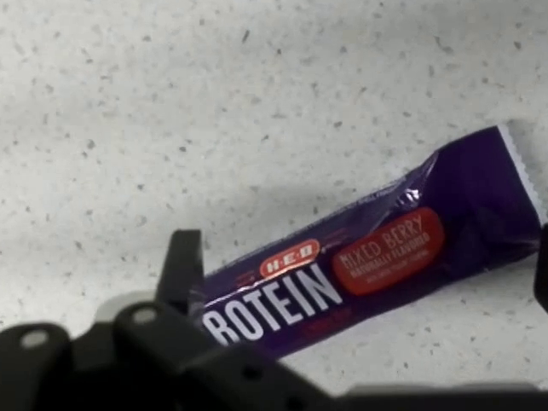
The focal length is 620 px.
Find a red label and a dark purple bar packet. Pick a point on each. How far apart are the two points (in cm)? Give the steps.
Red label: pixel (400, 247), depth ≈ 19.0 cm
Dark purple bar packet: pixel (446, 226), depth ≈ 18.8 cm
Gap in the image plane ≈ 1.5 cm
Depth gap = 19.0 − 18.8 = 0.2 cm
Distance = √(gap in the image plane² + depth gap²) = √(1.5² + 0.2²) = 1.5 cm
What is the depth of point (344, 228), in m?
0.196
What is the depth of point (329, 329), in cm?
20.8
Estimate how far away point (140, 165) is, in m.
0.209
